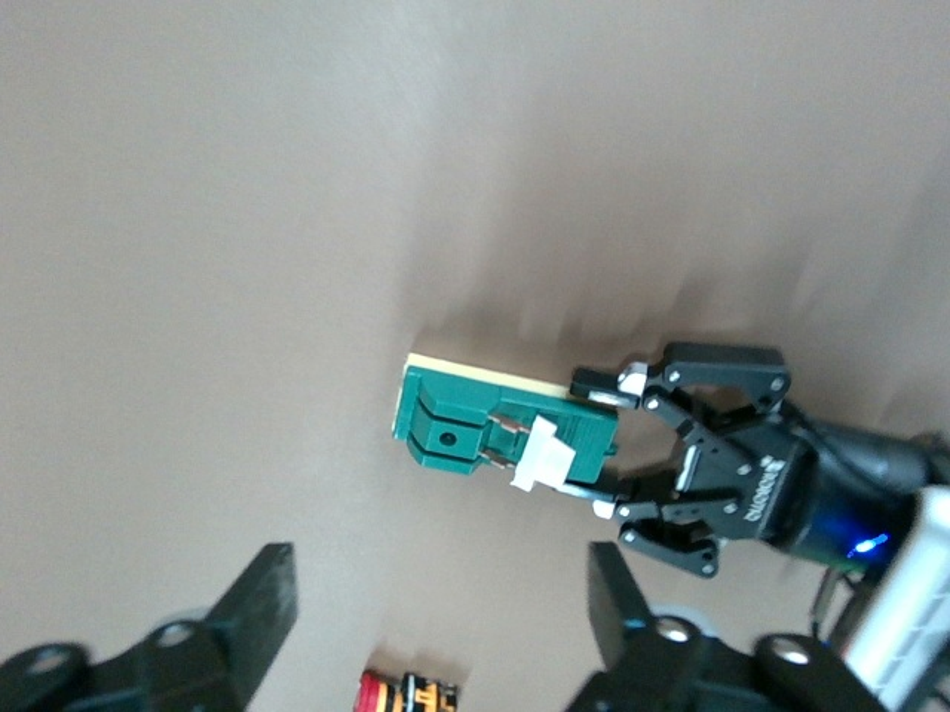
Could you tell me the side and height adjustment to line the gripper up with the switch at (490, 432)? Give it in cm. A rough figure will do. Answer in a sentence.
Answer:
The lateral and vertical move bringing the gripper in line with the switch at (490, 432) is 2 centimeters right and 0 centimeters up.
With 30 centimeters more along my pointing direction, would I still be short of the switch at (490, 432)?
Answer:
No.
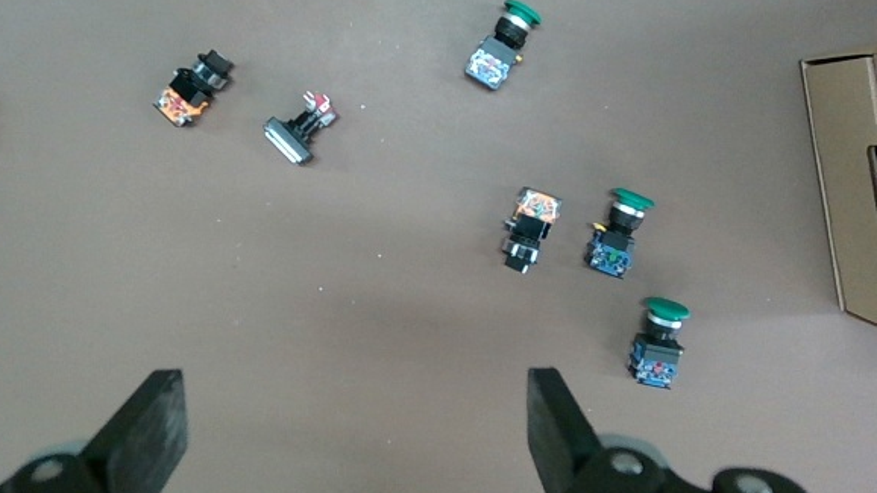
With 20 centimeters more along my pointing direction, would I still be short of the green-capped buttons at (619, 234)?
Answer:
Yes.
